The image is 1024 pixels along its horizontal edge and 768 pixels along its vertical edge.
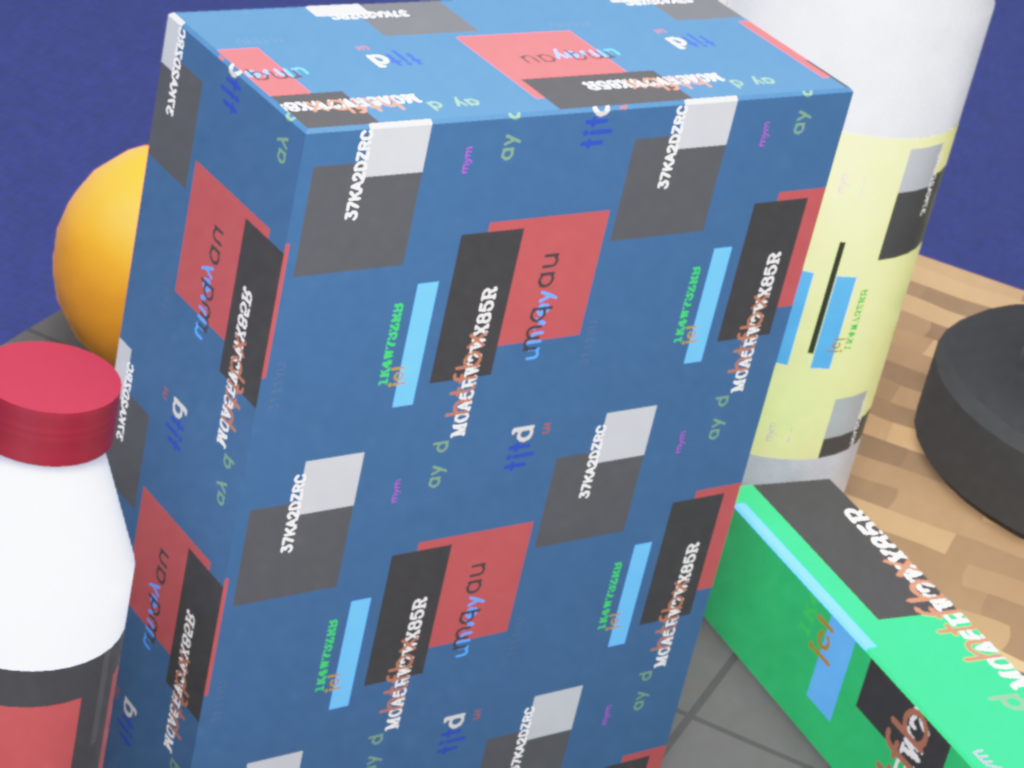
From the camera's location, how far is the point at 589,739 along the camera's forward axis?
2.275 ft

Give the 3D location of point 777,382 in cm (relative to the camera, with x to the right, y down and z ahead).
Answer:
(8.1, 0.0, 79.9)

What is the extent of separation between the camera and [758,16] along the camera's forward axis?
2.498 ft

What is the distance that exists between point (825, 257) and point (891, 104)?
51mm

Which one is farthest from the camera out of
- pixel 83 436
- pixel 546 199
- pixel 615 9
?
pixel 615 9

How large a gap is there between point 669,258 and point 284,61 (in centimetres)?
10.8

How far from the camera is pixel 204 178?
57.3 cm

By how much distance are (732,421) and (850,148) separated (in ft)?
0.443

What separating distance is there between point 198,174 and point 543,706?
0.180 meters

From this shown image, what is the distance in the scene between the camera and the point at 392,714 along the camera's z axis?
2.111ft

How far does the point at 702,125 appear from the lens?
60.0 cm

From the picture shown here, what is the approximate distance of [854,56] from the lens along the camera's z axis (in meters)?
0.749

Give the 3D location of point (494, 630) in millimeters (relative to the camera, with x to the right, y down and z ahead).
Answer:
(-4, 61, 649)

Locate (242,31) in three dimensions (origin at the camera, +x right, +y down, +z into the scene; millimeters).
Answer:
(-59, -77, 576)

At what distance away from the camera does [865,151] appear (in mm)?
763

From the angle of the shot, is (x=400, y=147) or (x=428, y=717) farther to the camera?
(x=428, y=717)

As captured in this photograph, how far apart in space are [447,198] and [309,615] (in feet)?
0.354

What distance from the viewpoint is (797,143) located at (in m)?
0.621

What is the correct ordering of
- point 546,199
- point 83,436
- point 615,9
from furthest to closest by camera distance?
1. point 615,9
2. point 546,199
3. point 83,436

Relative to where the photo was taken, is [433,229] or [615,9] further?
[615,9]

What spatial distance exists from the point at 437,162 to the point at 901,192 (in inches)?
9.90

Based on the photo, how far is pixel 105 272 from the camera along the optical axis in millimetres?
812
